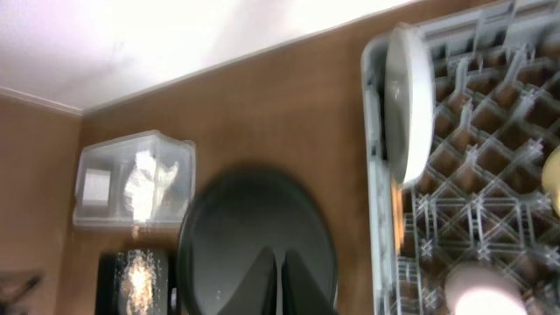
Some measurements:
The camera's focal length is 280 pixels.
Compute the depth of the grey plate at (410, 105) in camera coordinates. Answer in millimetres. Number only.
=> 300
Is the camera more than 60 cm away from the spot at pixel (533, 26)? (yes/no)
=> no
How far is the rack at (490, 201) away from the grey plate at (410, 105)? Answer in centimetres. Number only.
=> 18.0
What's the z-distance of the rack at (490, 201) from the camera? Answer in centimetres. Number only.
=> 35.8
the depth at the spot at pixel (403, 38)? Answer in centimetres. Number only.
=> 31.4
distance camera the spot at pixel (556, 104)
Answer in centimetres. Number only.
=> 34.1
